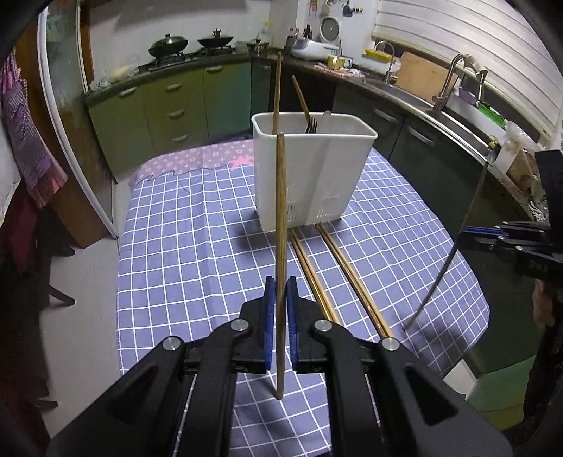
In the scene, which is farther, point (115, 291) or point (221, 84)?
point (221, 84)

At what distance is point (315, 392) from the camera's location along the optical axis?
18.8 cm

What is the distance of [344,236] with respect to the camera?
32.8cm

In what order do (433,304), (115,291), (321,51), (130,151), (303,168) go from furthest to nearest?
(130,151), (321,51), (115,291), (433,304), (303,168)

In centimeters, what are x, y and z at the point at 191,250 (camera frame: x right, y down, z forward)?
(-12.6, 2.9, 29.0)

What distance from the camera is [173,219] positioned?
1.058ft

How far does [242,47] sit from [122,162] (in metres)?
1.450

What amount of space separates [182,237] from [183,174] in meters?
0.161

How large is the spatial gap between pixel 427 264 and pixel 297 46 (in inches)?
63.08

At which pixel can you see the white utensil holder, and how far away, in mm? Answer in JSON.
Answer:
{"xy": [313, 175], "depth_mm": 251}

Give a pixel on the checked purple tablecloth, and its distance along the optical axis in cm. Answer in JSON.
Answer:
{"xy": [197, 253], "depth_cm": 28.9}

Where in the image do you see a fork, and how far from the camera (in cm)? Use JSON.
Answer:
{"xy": [310, 123], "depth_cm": 24.3}

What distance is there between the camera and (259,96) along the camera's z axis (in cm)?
147.4

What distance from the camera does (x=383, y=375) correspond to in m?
0.054

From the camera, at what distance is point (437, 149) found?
2.035 feet

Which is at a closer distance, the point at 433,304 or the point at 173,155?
the point at 433,304

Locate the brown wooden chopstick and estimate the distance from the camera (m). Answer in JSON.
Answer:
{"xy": [280, 246], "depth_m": 0.130}

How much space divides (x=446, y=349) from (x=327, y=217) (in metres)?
0.287

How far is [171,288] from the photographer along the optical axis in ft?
0.828

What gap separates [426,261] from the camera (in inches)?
12.15

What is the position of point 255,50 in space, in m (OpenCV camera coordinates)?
(-0.212, -1.555, 1.387)
